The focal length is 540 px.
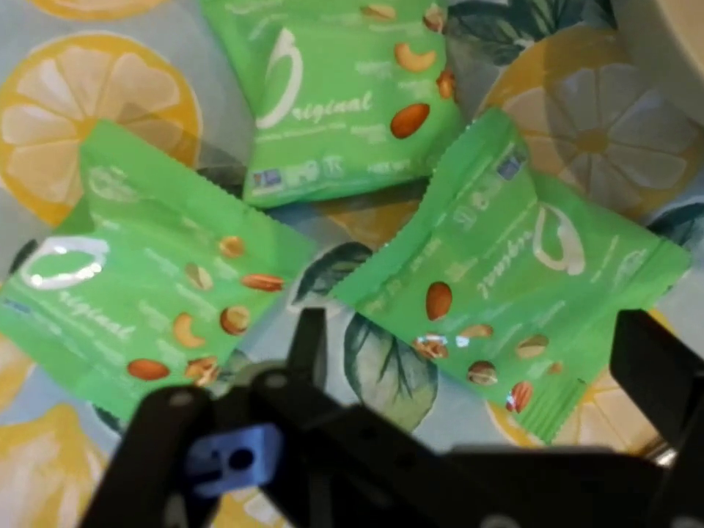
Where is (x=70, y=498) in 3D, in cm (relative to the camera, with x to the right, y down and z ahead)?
(-11.5, 9.7, 22.6)

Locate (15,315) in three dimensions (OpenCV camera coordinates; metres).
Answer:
(-0.124, 0.019, 0.203)

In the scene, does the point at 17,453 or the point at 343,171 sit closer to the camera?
the point at 343,171

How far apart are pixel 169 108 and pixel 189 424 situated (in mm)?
139

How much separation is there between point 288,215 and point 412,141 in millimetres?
55

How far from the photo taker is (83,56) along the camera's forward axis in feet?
0.662

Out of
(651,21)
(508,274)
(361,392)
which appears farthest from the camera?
(361,392)

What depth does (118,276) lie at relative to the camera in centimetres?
18.7

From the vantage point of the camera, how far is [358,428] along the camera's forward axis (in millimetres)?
92

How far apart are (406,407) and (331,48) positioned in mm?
135

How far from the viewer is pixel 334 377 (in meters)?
0.213

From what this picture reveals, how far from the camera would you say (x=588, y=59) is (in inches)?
7.49

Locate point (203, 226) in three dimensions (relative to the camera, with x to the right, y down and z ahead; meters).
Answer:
(-0.051, -0.013, 0.188)

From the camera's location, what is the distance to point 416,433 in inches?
8.37

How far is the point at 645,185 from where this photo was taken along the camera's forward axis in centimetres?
19.4

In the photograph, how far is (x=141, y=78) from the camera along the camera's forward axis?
0.202 metres

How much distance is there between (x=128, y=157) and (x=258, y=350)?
8.5cm

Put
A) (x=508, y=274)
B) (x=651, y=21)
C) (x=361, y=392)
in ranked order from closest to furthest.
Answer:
(x=651, y=21)
(x=508, y=274)
(x=361, y=392)

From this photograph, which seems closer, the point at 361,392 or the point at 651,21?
the point at 651,21

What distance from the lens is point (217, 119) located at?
202 millimetres

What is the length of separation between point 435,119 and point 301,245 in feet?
0.206

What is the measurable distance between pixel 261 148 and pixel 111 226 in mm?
56

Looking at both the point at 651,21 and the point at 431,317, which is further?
the point at 431,317
